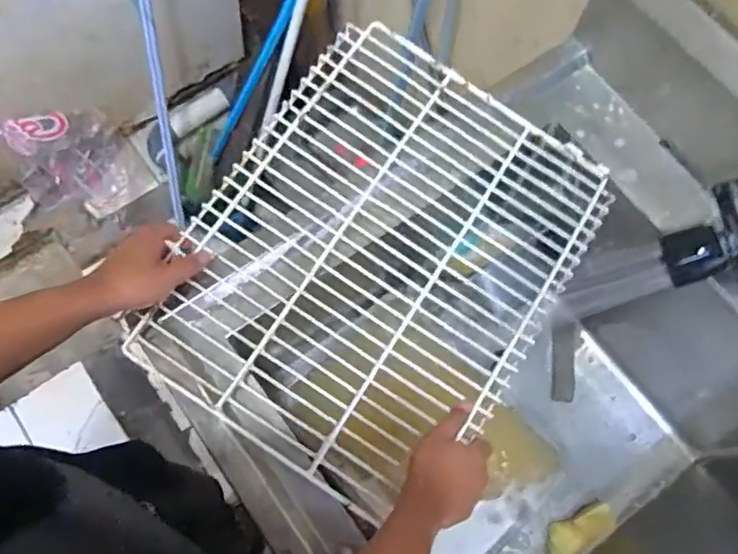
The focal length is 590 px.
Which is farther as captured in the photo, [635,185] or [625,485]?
[625,485]

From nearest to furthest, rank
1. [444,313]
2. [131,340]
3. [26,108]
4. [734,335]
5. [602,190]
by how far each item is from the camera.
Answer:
[131,340], [444,313], [602,190], [734,335], [26,108]

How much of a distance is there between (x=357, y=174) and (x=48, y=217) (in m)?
1.086

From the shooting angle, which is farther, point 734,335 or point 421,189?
point 734,335

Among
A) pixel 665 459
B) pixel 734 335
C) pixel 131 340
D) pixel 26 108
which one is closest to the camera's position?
pixel 131 340

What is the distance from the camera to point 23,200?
4.669 ft

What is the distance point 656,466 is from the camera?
89.3cm

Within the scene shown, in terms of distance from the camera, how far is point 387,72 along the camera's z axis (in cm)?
74.2

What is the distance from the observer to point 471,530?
82.4 centimetres

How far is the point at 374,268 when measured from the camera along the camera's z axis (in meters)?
0.675

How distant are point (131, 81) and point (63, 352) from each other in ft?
2.332

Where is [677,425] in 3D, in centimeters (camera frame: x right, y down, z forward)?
(46.9, 22.6, 90.4)

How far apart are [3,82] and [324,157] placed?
92.5 cm

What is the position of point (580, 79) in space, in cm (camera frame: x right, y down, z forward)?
(26.5, -24.7, 76.9)

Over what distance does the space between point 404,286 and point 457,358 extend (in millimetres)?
100

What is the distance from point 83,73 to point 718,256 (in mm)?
1467

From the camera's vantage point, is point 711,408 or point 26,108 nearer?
point 711,408

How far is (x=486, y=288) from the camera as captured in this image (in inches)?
26.51

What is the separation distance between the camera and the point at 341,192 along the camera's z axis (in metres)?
0.690

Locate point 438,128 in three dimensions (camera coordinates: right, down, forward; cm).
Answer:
(8.4, -17.9, 73.2)

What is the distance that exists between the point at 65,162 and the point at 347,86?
38.46 inches

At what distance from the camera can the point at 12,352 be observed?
46.4 cm

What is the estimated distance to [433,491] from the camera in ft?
1.887
